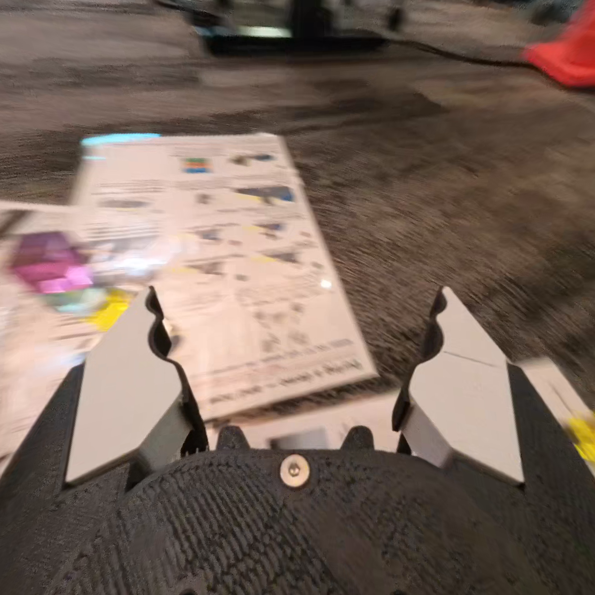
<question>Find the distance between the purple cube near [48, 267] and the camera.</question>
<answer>12.9cm</answer>
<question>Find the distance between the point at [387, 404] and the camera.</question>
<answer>21.5cm</answer>
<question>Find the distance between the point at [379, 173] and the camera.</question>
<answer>41.2cm</answer>
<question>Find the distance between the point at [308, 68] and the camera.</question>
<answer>63.8cm</answer>
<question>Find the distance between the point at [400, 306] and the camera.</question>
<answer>27.3cm</answer>
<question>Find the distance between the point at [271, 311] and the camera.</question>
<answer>25.2cm</answer>
